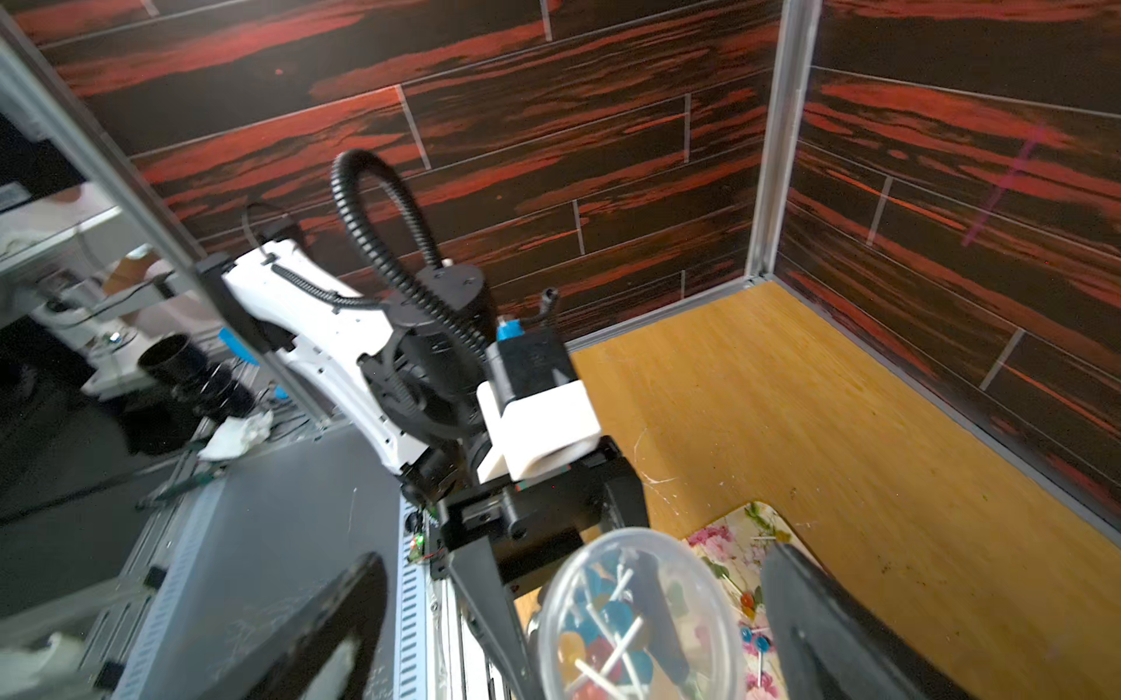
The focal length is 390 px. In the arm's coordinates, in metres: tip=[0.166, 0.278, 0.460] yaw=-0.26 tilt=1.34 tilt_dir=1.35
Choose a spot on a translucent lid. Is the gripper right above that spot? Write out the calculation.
Translucent lid: pixel (683, 657)
Where the gripper would land: (583, 605)
Offset right in the image ≈ 0.025 m
Offset up in the image ≈ -0.010 m
Image right, in the arm's axes = (cos(yaw), sin(yaw)) = (cos(-0.26), sin(-0.26)) = (0.966, -0.257)
Image up, in the arm's axes = (-sin(yaw), cos(yaw)) = (0.257, 0.966)
Move = offset right × image right + offset up × image up = 0.025 × (0.966, -0.257) + (-0.010) × (0.257, 0.966) = (0.022, -0.016) m
Goal = tip + move = (0.166, 0.278) + (0.022, -0.016) = (0.188, 0.262) m
Length of the move = √(0.022² + (-0.016)²) = 0.027 m
Lined up (within 0.02 m)? 0.027 ≥ 0.02, so no
